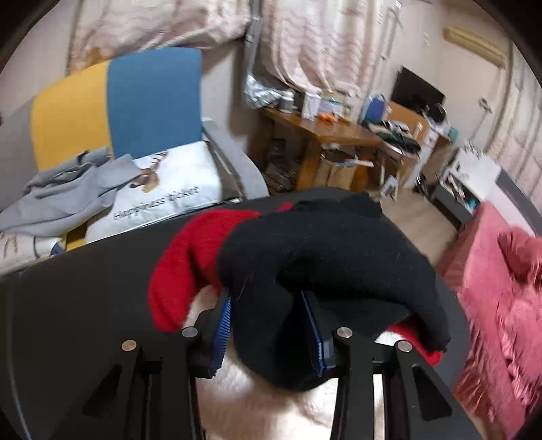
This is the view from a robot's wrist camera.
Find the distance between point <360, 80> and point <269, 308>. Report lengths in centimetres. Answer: I get 131.9 cm.
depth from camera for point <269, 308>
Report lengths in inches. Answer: Approximately 4.1 in.
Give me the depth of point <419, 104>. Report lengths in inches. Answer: Point <419, 104> sits about 47.5 in away.
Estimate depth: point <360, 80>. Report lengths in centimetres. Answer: Maybe 86.5 cm.
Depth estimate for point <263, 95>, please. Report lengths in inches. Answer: Close to 32.9 in.
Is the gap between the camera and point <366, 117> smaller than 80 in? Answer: yes
